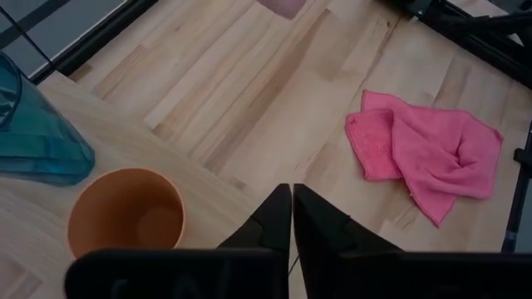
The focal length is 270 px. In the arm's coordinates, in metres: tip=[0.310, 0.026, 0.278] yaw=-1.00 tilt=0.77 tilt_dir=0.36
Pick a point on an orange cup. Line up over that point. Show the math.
Orange cup: pixel (128, 211)
Going straight down, the gripper lands at: (234, 246)
Gap right in the picture: about -0.121 m
Gap up in the picture: about 0.029 m
Picture right, in the arm's axes = (cos(yaw), sin(yaw)) = (cos(-1.00), sin(-1.00)) = (0.540, -0.841)
Picture up, in the arm's axes = (-sin(yaw), cos(yaw)) = (0.841, 0.540)
Move = gap right * picture right + gap up * picture up = -0.121 * (0.540, -0.841) + 0.029 * (0.841, 0.540) = (-0.041, 0.117) m
Target = tip + move = (0.310, 0.026) + (-0.041, 0.117) = (0.269, 0.143) m
Length of the move = sqrt((-0.041)^2 + 0.117^2) = 0.124 m
Lined up before moving (within 0.02 m)? 0.124 >= 0.02, so no
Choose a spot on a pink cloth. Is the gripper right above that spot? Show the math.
Pink cloth: pixel (427, 145)
Going straight down, the gripper lands at: (234, 246)
Gap right in the picture: about 0.320 m
Gap up in the picture: about 0.163 m
Picture right, in the arm's axes = (cos(yaw), sin(yaw)) = (cos(-1.00), sin(-1.00)) = (0.540, -0.841)
Picture up, in the arm's axes = (-sin(yaw), cos(yaw)) = (0.841, 0.540)
Move = gap right * picture right + gap up * picture up = 0.320 * (0.540, -0.841) + 0.163 * (0.841, 0.540) = (0.310, -0.181) m
Target = tip + move = (0.310, 0.026) + (0.310, -0.181) = (0.620, -0.155) m
Length of the move = sqrt(0.310^2 + (-0.181)^2) = 0.359 m
Lined up (within 0.02 m)? 0.359 >= 0.02, so no
